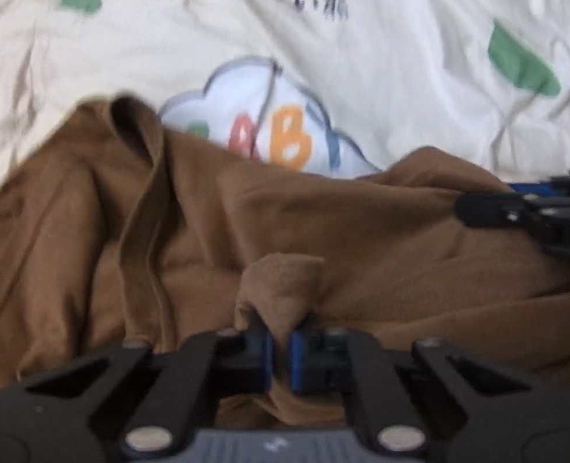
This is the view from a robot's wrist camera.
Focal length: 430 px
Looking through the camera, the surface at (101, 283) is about 10.2 inches away.
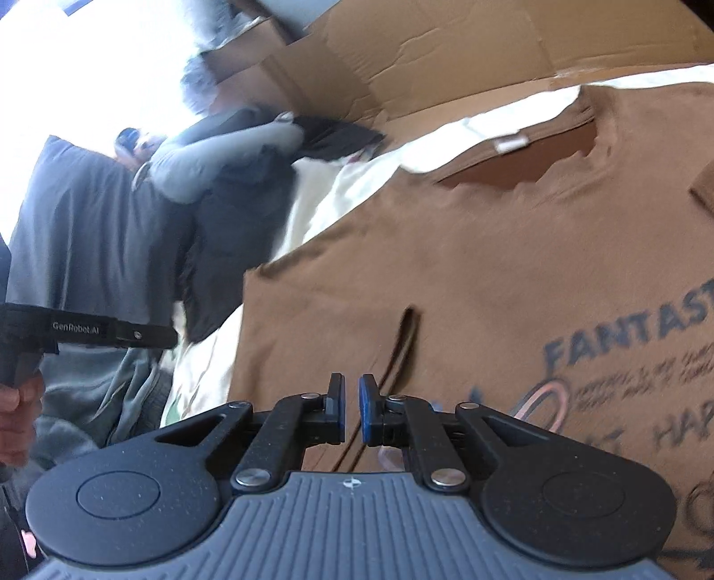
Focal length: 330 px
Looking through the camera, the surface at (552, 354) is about 5.0 inches away.
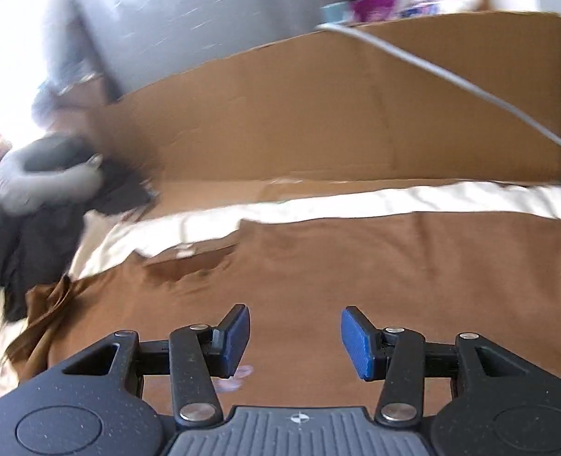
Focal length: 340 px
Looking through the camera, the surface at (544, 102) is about 10.8 inches away.
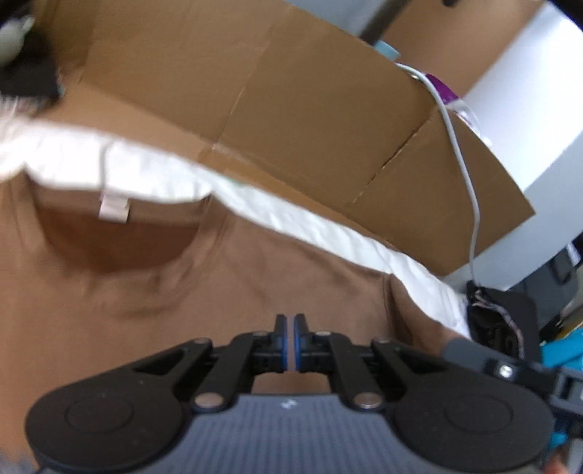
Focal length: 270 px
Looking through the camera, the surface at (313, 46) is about 9.6 inches away.
